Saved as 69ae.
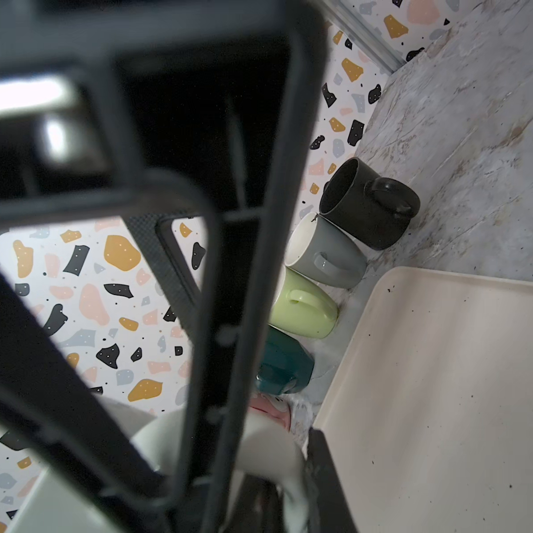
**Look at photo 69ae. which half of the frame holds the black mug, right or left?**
right

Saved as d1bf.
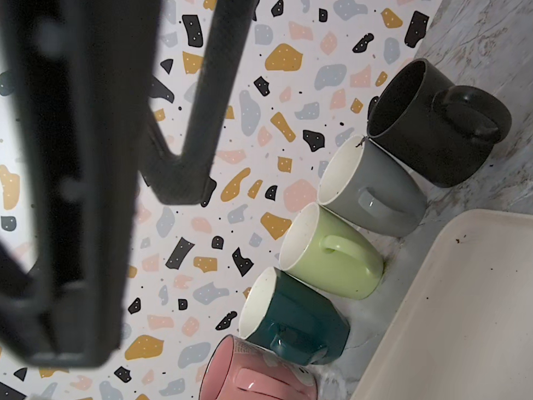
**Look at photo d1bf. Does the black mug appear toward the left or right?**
right

